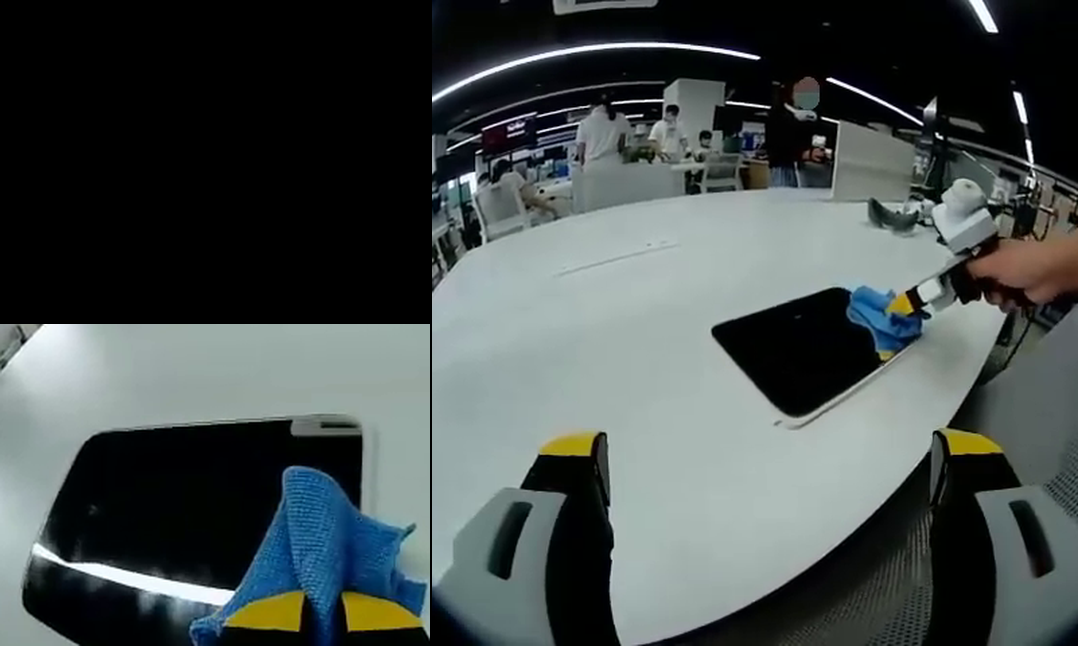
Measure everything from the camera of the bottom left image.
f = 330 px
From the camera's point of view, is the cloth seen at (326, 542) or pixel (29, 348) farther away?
Pixel (29, 348) is farther.

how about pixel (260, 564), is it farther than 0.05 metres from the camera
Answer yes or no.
Yes.

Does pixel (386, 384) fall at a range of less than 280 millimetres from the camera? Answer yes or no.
Yes.

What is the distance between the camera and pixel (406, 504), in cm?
It's about 13.9 centimetres away.

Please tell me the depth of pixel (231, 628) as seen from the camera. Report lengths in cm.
Looks like 8.7 centimetres.

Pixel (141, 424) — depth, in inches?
10.5 inches or so.

